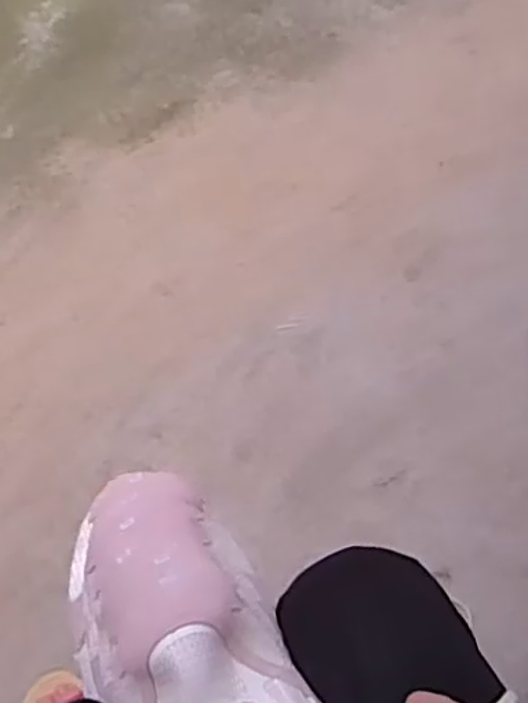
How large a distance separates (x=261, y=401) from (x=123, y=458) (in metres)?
0.199

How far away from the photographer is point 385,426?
1053 mm

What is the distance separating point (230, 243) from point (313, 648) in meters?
0.867

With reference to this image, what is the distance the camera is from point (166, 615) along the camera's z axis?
1.497ft

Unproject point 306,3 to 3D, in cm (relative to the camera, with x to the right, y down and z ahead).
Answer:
(10.1, -76.9, 172.2)

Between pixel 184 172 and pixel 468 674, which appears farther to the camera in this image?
pixel 184 172

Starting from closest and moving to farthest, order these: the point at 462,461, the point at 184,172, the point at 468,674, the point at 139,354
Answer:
the point at 468,674 → the point at 462,461 → the point at 139,354 → the point at 184,172

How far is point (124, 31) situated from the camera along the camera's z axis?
1.649 metres

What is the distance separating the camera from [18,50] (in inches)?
63.95

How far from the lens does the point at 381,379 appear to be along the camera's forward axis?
108.9cm

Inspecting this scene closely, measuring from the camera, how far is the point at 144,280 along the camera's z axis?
4.111 ft

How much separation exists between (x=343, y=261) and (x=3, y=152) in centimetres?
66.7

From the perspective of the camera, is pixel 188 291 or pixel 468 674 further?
pixel 188 291

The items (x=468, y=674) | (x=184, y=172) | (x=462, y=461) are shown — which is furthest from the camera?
(x=184, y=172)

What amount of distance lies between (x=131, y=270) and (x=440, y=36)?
86.2 cm

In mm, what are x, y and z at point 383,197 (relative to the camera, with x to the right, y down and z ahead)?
(204, -257, 1287)

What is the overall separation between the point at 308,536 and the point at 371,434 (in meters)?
0.161

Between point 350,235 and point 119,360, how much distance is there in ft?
1.362

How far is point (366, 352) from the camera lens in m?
1.119

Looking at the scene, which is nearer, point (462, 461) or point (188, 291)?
point (462, 461)

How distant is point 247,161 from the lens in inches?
54.76

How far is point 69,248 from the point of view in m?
1.291

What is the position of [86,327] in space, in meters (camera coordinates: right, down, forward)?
(-0.257, -0.036, 1.194)
